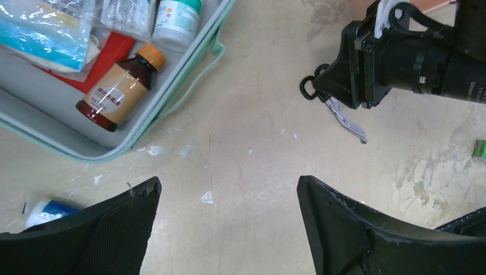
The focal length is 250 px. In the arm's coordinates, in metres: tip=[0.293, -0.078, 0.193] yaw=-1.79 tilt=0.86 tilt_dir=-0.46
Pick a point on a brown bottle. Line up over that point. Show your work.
Brown bottle: at (117, 91)
Spot straight below the gripper: (202, 158)
Offset right in the picture: about -0.091 m
Offset up in the picture: about 0.071 m
Picture right, in the arm's axes = (cos(yaw), sin(yaw)) = (cos(-1.79), sin(-1.79)) = (-0.217, -0.976)
Picture up, in the arm's axes = (-sin(yaw), cos(yaw)) = (0.976, -0.217)
Move = offset right * picture right + offset up * picture up = -0.091 * (-0.217, -0.976) + 0.071 * (0.976, -0.217) = (0.089, 0.073) m
New position = tip + move = (0.293, -0.078) + (0.089, 0.073) = (0.382, -0.005) m
Length of the move = sqrt(0.089^2 + 0.073^2) = 0.115 m
Lined up already (within 0.02 m)? 0.115 >= 0.02, so no
